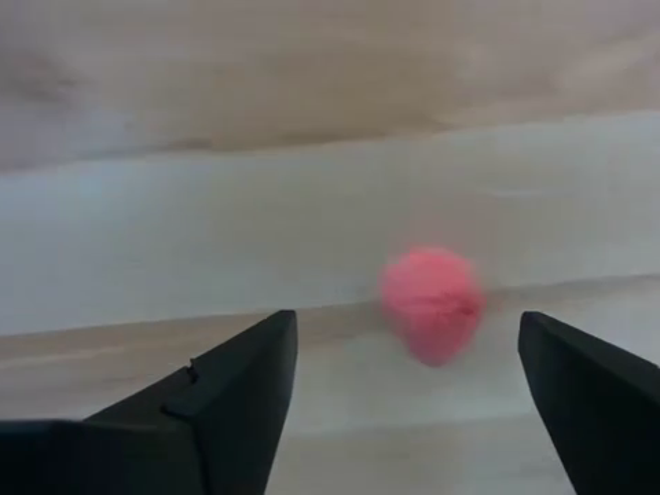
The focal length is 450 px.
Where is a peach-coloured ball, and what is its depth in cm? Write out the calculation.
Location: (431, 293)
Edges: (395, 325), (475, 280)
Apparent size = √((475 - 395)² + (325 - 280)²) = 92 px
Physical size ≈ 2.6 cm
Distance = focal length · physical size / apparent size = 450 · 2.6 / 92 = 12.7 cm
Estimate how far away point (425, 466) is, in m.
0.15
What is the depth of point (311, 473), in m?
0.15
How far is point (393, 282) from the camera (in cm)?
12.2
